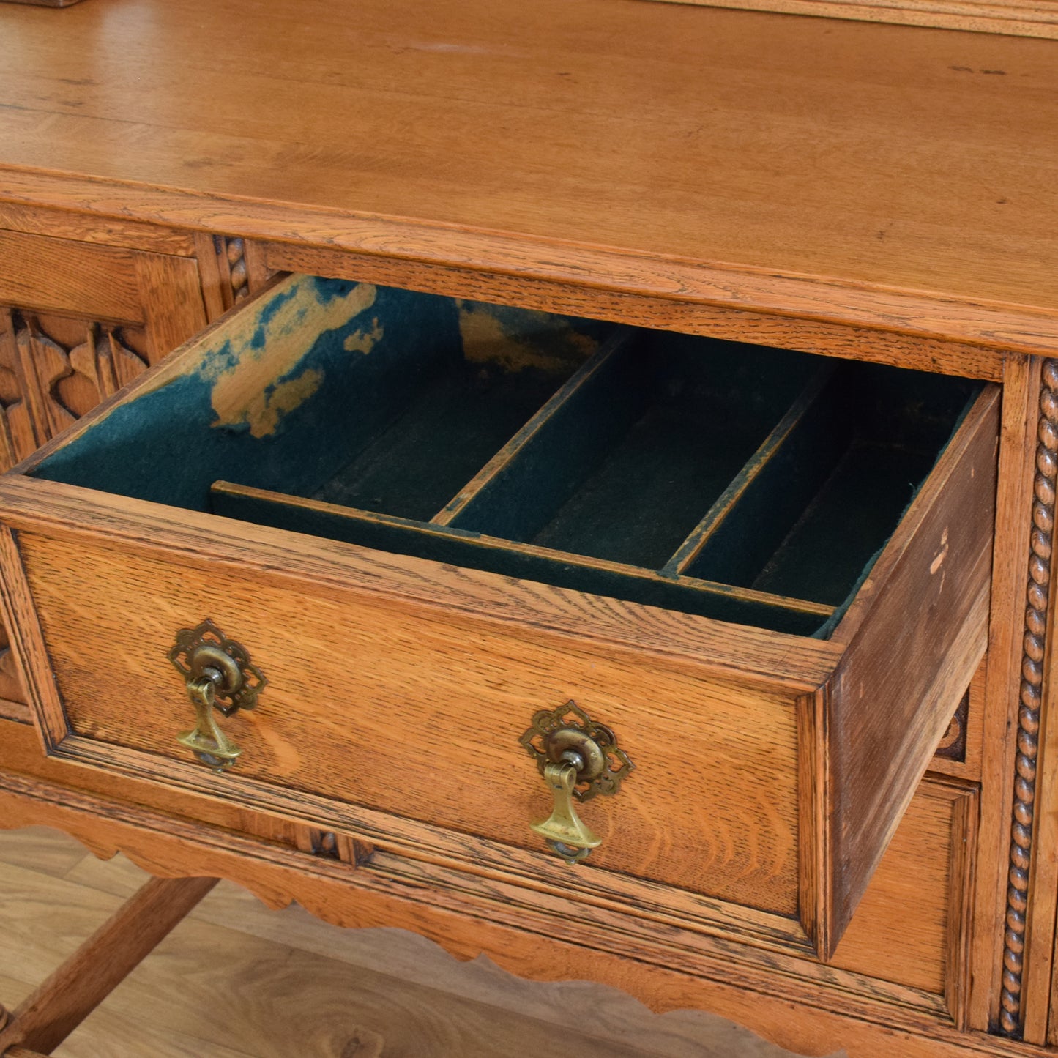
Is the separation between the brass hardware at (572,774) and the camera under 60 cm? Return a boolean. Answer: false
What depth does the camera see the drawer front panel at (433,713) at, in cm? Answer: 125 cm
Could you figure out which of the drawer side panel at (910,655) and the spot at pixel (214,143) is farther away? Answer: the spot at pixel (214,143)
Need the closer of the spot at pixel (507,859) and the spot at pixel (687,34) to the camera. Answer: the spot at pixel (507,859)
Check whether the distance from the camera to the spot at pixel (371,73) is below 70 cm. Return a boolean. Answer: false
